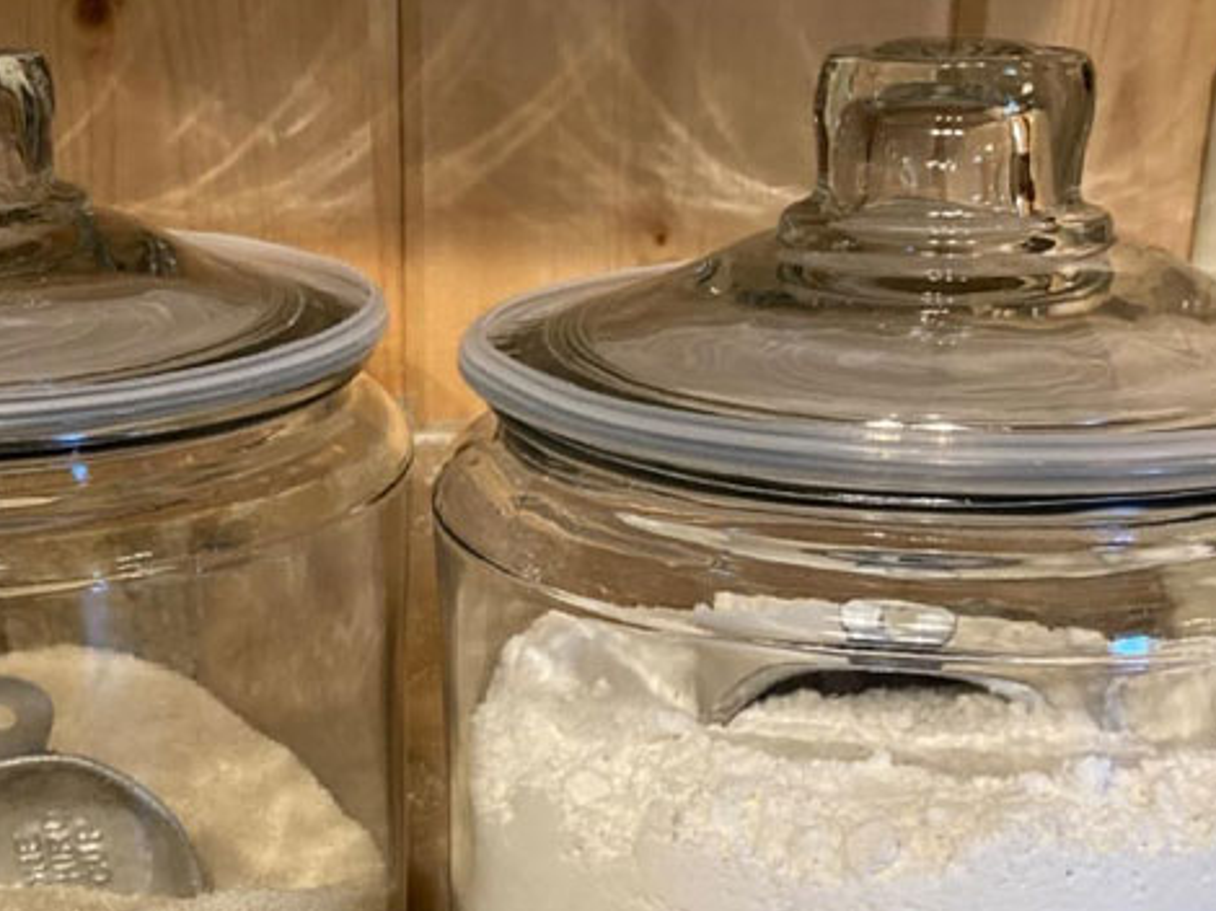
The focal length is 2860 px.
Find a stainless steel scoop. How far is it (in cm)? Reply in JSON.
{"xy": [37, 811], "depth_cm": 61.0}
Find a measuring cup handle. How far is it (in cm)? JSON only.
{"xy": [1, 718], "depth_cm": 62.0}
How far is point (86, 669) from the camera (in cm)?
61.0
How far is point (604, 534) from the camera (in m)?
0.566
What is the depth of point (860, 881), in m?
0.523
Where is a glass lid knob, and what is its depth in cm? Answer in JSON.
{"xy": [953, 151], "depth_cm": 55.9}
